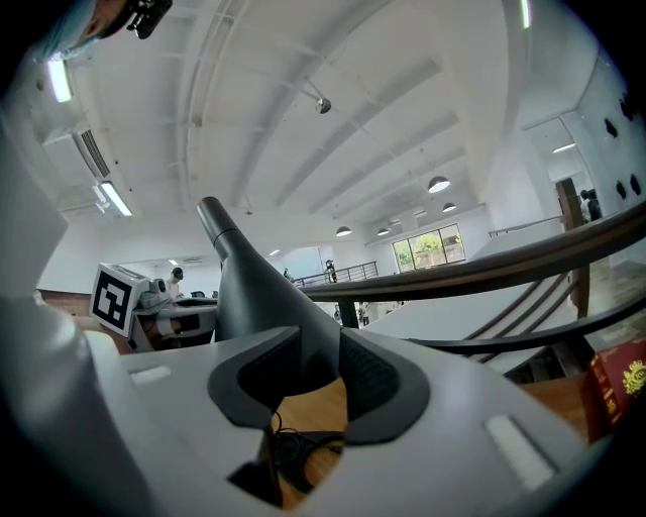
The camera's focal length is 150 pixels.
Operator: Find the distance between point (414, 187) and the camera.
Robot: about 4.92 m
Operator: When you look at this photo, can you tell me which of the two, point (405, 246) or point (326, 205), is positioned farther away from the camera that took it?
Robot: point (405, 246)
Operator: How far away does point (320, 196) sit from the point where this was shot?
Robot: about 5.28 m
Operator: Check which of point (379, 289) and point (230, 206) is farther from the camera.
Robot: point (230, 206)
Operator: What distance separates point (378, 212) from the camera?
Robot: about 6.69 m
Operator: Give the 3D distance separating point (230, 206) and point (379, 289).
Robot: about 5.17 m
